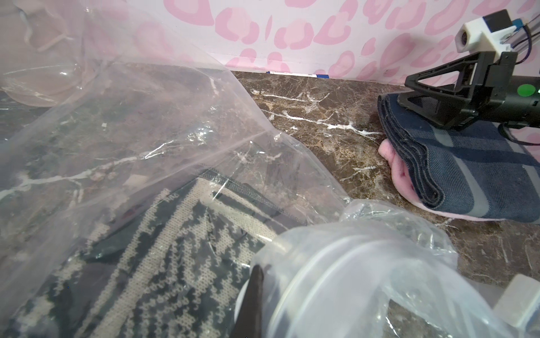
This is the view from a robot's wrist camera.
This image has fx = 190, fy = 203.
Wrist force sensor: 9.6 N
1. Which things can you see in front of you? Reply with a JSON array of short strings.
["clear plastic bag", "dark and cream knitted fabric", "folded dark blue cloth with grey stripes", "pink cloth", "black robotic gripper", "translucent plastic object", "brown marbled surface", "pink patterned backdrop"]
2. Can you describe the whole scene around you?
A clear plastic bag with a dark and cream knitted fabric in it lies on a brown marbled surface with pale veins. To the right, a black robotic gripper is above a folded dark blue cloth with grey stripes, which has pink fabric under it. A backdrop with a pink blotchy pattern stands behind, and a translucent plastic object fills the near foreground.
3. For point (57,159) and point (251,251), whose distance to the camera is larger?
point (57,159)
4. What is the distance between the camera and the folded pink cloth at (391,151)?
0.325m
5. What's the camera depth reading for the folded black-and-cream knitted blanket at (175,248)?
0.153m
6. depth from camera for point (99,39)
0.292m
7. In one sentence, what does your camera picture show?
It shows a brown marbled surface with a knitted fabric in a clear plastic bag, and a black robotic gripper over a folded dark blue cloth, in front of a pink patterned backdrop.
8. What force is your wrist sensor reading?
9.6 N
